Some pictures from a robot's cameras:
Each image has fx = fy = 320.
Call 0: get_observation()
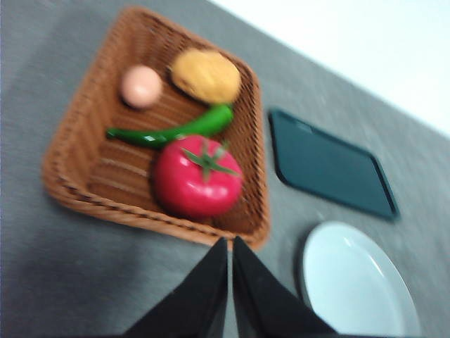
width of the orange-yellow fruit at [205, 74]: 6.3 cm
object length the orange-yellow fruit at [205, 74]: 9.2 cm
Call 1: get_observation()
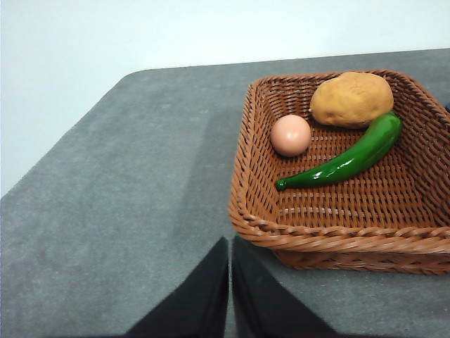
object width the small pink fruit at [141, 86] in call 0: 4.4 cm
